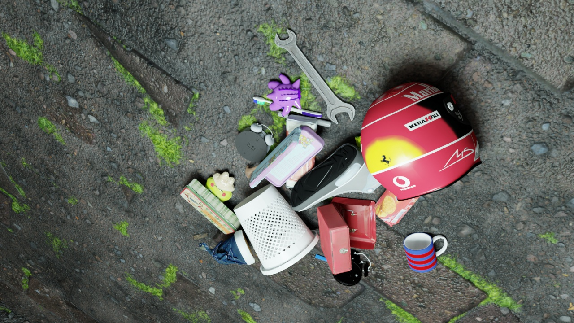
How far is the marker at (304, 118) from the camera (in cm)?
105.0
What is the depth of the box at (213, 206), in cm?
128.1
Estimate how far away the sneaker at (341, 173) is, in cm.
106.7
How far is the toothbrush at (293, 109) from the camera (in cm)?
105.2
